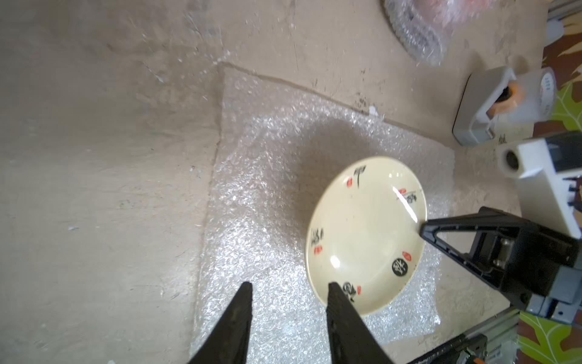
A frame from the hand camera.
Prompt: Which way in the image, up or down, should the robot move the bubble wrap at (292, 138) to put it at the cream dinner plate at (364, 244)?
Response: down

Prompt: Please indicate whether the gripper jaws are to the right or left of the cream dinner plate at (364, 244) in the image.
Response: left

